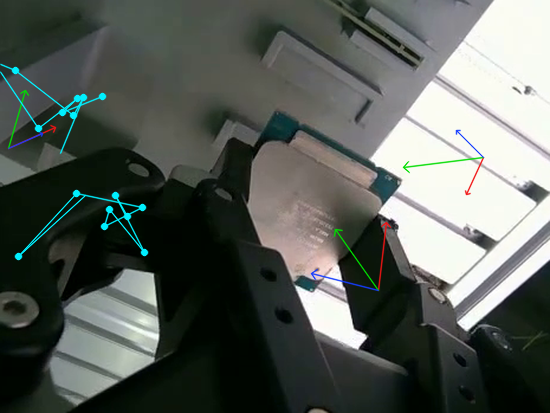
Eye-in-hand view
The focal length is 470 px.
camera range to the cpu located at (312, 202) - 143 millimetres
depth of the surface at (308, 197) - 142 millimetres
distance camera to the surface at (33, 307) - 63 millimetres
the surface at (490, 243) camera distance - 281 millimetres
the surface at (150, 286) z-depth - 307 millimetres
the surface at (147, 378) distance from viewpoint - 66 millimetres
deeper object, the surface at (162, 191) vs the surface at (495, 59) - The surface at (495, 59)
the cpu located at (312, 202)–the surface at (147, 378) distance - 87 millimetres
